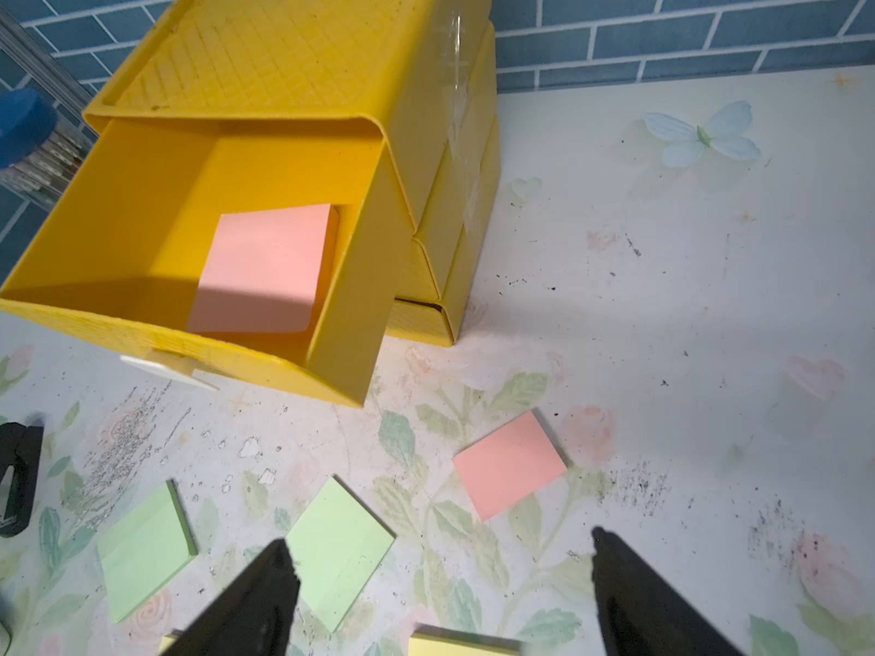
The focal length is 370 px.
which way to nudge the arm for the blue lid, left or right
left
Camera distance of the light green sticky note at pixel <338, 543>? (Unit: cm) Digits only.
30.1
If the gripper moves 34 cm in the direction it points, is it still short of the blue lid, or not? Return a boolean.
false
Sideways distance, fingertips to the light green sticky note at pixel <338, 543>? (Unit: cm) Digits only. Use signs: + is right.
-8.4
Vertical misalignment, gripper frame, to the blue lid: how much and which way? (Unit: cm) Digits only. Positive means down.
-9.8
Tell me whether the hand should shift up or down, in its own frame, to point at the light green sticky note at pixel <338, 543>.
down
